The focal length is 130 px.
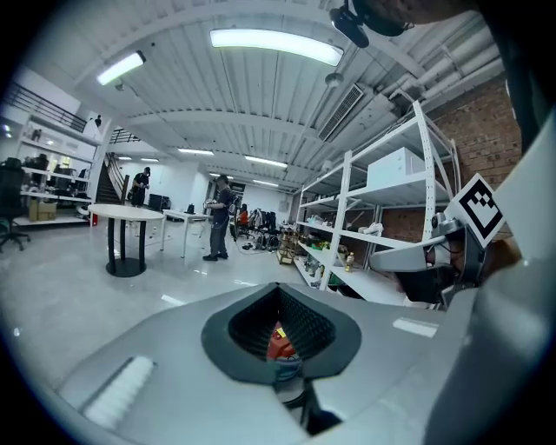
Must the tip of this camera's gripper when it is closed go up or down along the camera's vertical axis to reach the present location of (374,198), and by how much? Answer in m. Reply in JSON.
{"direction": "up", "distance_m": 0.282}

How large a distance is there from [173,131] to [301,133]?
3.475 m

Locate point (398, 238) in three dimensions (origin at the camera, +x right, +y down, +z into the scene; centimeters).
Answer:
(136.3, 20.6, 116.9)

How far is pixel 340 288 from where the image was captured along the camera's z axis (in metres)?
1.124

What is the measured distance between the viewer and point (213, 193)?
16.664 ft

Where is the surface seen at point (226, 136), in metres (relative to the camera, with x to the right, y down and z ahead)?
(-1.382, -2.275, 3.047)

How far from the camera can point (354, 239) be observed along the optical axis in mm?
1886

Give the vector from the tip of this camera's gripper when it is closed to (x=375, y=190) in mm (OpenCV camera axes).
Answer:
(811, -301, 825)

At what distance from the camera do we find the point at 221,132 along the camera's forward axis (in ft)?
9.459

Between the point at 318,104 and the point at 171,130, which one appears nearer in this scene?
the point at 318,104

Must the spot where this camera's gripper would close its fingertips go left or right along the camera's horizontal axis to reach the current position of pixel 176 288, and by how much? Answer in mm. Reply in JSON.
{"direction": "left", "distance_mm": 1161}

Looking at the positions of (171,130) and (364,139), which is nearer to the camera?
(364,139)

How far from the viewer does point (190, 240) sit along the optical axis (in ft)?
9.833

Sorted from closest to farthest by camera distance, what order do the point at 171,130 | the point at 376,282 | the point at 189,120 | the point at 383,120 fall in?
1. the point at 376,282
2. the point at 383,120
3. the point at 189,120
4. the point at 171,130

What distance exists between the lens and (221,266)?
2.108 meters

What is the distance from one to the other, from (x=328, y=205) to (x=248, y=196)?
11.882 feet

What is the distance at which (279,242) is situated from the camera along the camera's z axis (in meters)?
4.150

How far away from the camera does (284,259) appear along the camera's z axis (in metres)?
2.969

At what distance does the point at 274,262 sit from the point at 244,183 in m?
3.563

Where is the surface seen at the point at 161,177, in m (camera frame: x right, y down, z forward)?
(-4.829, -1.771, 4.243)

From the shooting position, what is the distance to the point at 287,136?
277.3cm

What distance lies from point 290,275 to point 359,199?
1793 millimetres

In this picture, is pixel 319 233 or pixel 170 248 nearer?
pixel 170 248

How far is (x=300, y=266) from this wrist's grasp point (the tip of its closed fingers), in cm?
257.1

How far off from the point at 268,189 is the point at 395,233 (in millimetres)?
4643

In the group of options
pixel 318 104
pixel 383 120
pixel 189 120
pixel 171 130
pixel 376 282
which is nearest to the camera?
pixel 376 282

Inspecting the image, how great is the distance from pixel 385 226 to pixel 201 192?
575.9cm
